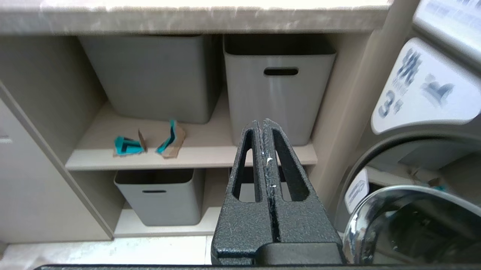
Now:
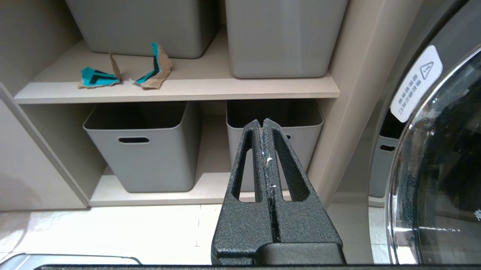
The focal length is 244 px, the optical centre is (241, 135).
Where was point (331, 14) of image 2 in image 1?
[309, 108]
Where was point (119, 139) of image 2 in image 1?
[143, 191]
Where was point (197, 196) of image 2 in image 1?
[203, 229]
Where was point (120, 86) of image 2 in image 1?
[145, 154]
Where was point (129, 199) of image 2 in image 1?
[147, 232]
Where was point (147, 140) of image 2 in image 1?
[165, 191]
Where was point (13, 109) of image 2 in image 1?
[64, 174]
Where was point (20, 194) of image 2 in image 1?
[58, 230]
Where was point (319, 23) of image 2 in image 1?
[300, 113]
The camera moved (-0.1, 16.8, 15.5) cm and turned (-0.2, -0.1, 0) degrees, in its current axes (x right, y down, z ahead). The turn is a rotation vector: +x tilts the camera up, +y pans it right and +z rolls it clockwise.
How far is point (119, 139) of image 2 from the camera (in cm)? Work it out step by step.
Match in image 1: (143, 191)
Lens distortion: small
With the camera's turn undone = (143, 191) rotated by (0.2, 0.1, 0) degrees = (144, 190)
Disparity in y = 190 - 139 = 51 px
Pixels from centre = 190 - 135 = 55 px
Depth = (focal length * move down - pixels from centre * move ahead) / disparity = (244 * 16.8 - 55 * 15.5) / 51 = (4099.2 - 852.5) / 51 = 3246.7 / 51 = 63.7 cm
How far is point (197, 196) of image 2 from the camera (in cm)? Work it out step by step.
Match in image 1: (203, 229)
Lens distortion: small
With the camera's turn undone = (203, 229) rotated by (0.2, 0.1, 0) degrees = (203, 228)
Disparity in y = 228 - 196 = 32 px
Pixels from centre = 228 - 135 = 93 px
Depth = (focal length * move down - pixels from centre * move ahead) / disparity = (244 * 16.8 - 93 * 15.5) / 32 = (4099.2 - 1441.5) / 32 = 2657.7 / 32 = 83.1 cm
